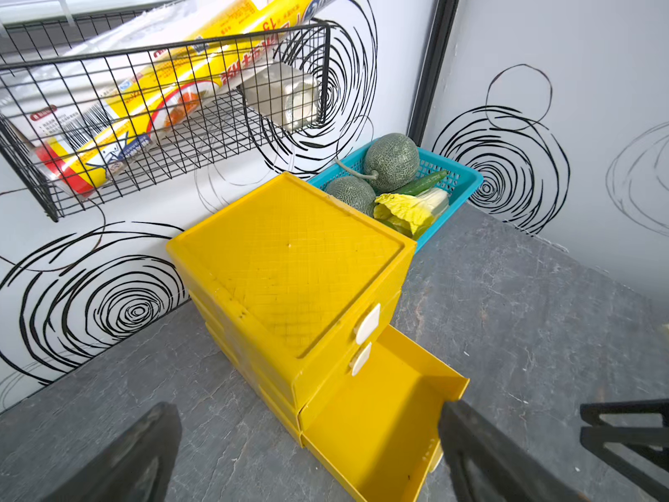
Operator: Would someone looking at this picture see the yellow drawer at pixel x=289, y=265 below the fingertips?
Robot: No.
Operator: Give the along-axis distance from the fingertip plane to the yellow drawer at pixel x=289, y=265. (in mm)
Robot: Approximately 187 millimetres.
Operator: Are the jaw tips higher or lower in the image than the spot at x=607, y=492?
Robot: Higher.
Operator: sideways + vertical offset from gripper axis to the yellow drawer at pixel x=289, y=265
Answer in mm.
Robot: Left by 18 millimetres, then down by 51 millimetres.
